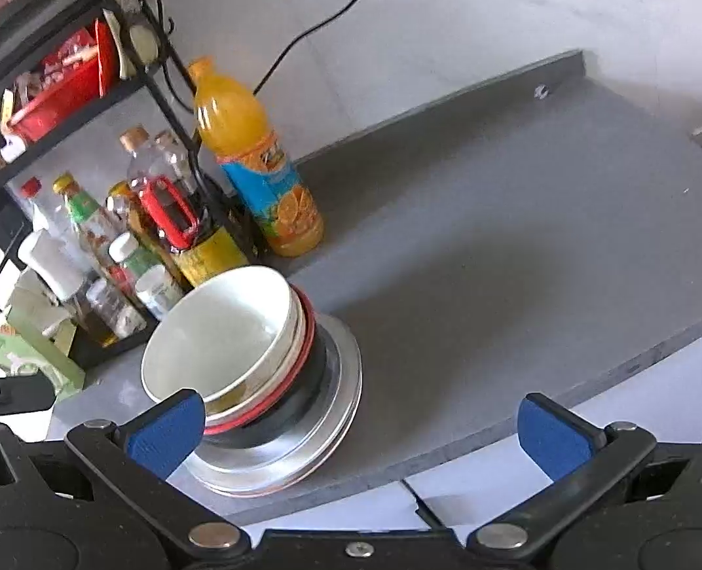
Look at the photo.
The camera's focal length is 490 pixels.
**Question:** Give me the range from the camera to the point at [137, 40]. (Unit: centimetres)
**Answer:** Depth: 49.1 centimetres.

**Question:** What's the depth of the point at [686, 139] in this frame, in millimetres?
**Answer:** The depth is 504 millimetres.

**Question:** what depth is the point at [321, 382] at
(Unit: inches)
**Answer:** It's roughly 16.4 inches from the lens.

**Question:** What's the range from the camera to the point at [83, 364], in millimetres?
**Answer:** I'd estimate 674 millimetres.

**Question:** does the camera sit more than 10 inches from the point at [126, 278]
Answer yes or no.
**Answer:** Yes.

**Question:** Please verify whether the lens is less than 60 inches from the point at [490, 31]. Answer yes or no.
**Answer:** Yes.

